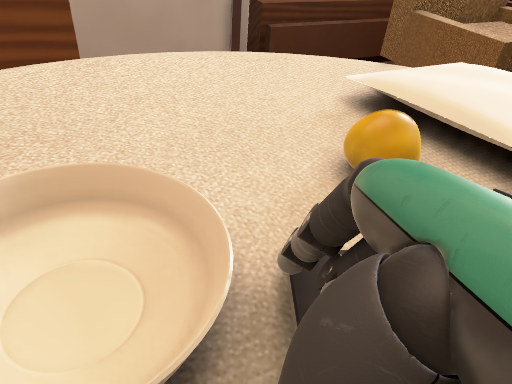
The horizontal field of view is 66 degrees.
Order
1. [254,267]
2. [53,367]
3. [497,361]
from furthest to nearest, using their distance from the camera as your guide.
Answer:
[254,267] → [53,367] → [497,361]

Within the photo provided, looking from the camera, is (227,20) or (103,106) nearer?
(103,106)

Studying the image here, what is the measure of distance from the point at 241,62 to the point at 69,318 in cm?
53.3

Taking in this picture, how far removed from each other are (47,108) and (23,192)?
245 mm

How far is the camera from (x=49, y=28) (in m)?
1.027

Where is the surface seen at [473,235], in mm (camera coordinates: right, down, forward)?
(47, 9, 85)

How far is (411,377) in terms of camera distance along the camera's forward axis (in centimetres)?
8.7

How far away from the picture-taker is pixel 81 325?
0.245 meters

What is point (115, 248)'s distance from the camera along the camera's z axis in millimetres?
294

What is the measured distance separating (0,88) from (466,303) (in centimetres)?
61.2

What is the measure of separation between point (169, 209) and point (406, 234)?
8.67 inches

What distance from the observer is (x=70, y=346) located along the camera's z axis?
9.21 inches

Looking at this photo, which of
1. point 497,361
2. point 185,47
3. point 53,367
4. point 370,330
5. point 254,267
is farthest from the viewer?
point 185,47

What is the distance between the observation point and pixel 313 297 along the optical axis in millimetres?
247

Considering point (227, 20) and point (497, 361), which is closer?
point (497, 361)

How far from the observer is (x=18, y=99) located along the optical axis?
19.90 inches

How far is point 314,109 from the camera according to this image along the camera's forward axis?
1.784ft

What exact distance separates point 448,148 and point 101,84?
471 mm

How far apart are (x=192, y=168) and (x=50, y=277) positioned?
0.175m

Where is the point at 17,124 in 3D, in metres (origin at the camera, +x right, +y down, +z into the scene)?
(-0.274, -0.078, 0.454)

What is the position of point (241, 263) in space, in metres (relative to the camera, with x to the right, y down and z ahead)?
(-0.011, 0.055, 0.306)

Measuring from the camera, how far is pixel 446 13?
1.773 meters

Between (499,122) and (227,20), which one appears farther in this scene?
(227,20)
